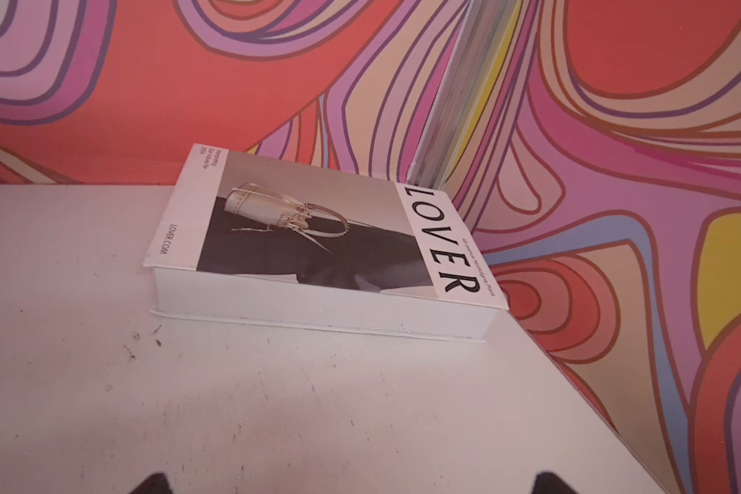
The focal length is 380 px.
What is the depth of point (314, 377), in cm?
26.1
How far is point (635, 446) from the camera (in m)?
0.324
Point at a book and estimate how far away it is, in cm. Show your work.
Location: (285, 244)
Opposite edges: (158, 227), (483, 260)
Size in pixels = sqrt((483 - 158)^2 + (260 - 227)^2) = 327 px
Real size ≈ 27.0 cm
Distance from the camera = focal length * real size / size in pixels = 380 * 27.0 / 327 = 31.4 cm
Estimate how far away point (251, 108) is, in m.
0.404
